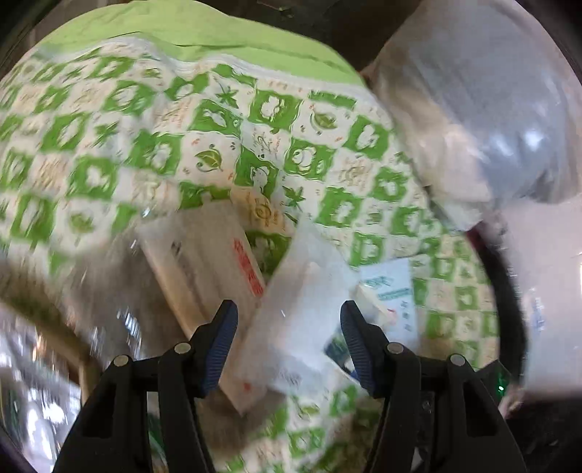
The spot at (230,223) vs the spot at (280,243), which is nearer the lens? Comparing how far the spot at (230,223) and the spot at (280,243) are from the camera, the nearer is the spot at (230,223).
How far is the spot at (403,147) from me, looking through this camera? The spot at (403,147) is at a depth of 206 millimetres.
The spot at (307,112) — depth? From the viewpoint of this photo, the spot at (307,112) is 180 millimetres away.
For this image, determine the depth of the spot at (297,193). The depth at the spot at (297,193) is 205 millimetres.
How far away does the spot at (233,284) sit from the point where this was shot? From where the picture was taken, the spot at (233,284) is about 136 millimetres away.
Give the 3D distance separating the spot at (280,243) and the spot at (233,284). The direct distance between the spot at (280,243) and the spot at (233,284) works out to 58 millimetres.
